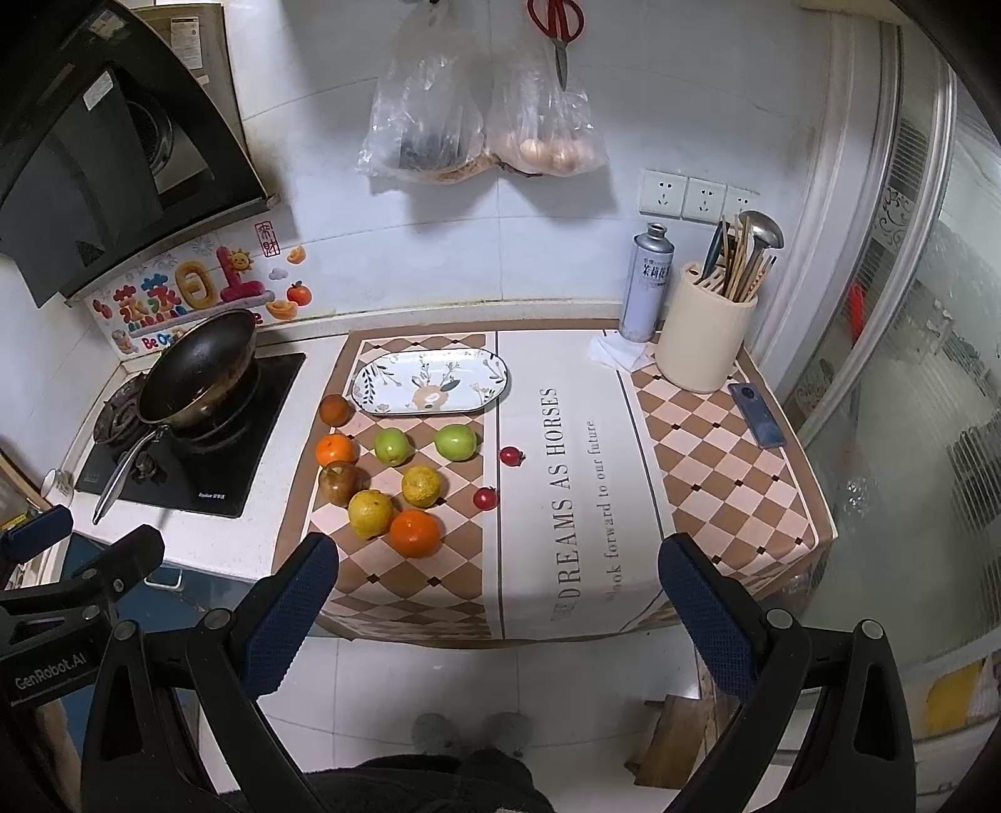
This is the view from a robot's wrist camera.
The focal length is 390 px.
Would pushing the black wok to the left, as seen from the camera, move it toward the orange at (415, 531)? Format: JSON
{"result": "no"}
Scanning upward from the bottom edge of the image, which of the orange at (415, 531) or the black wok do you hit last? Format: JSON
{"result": "the black wok"}
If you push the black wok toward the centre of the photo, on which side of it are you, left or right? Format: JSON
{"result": "left"}
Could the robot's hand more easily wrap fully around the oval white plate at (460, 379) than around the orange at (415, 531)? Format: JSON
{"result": "no"}
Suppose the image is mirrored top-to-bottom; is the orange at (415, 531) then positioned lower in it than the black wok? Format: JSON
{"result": "no"}
